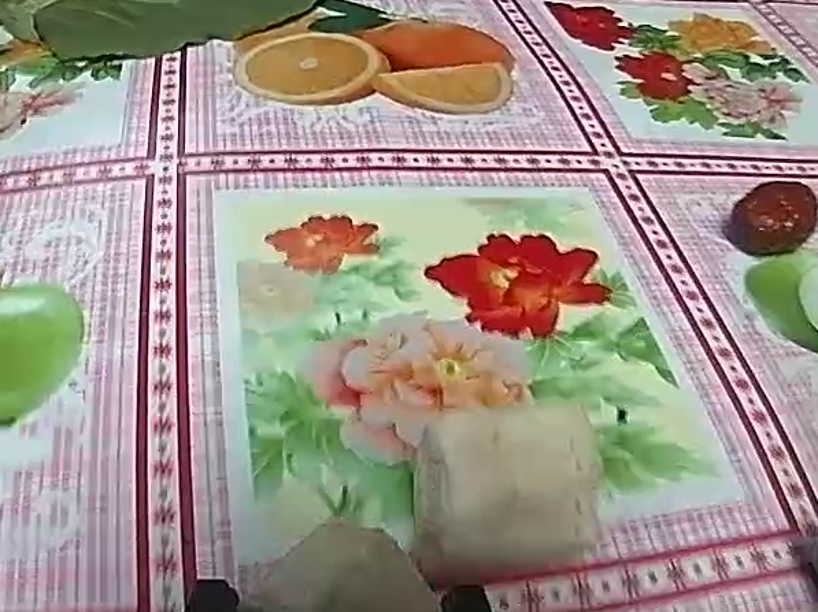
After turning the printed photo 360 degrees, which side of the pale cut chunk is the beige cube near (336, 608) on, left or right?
Left.
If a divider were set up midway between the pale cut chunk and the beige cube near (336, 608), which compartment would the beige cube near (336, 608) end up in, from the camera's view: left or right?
Left.
